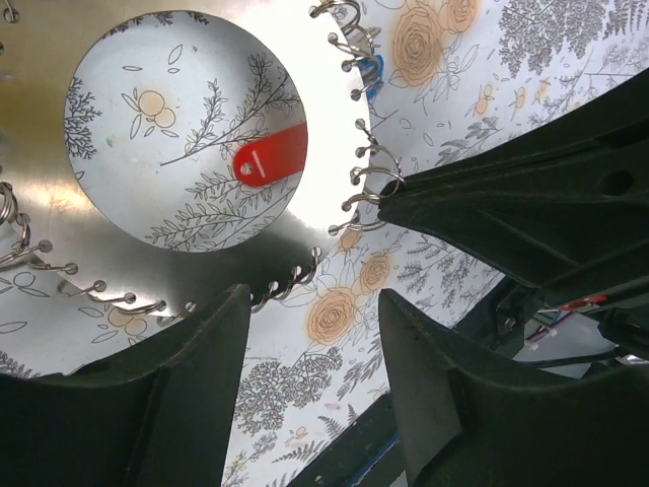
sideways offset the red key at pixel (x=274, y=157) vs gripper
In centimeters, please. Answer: From here, 1.9 centimeters to the left.
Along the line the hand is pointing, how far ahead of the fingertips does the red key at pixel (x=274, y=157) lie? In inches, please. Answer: That'd be 2.6 inches.
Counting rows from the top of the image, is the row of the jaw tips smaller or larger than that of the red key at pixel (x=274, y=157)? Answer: The row number is larger for the jaw tips.
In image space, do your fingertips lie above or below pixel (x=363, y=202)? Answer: The fingertips appear below pixel (x=363, y=202) in the image.
